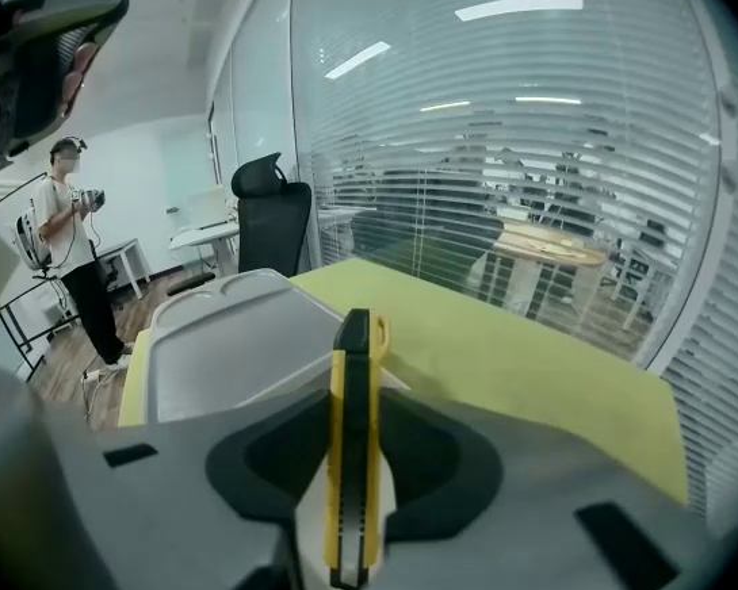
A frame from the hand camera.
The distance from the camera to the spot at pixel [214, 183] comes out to 96 inches.
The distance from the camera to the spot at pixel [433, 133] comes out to 13 inches.
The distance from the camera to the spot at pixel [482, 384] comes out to 9 inches.
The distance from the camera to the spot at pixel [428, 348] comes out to 11 inches.
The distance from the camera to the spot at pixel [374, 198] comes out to 21 inches.
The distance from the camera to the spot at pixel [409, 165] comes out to 16 inches.
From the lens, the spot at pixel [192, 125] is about 73 inches away.
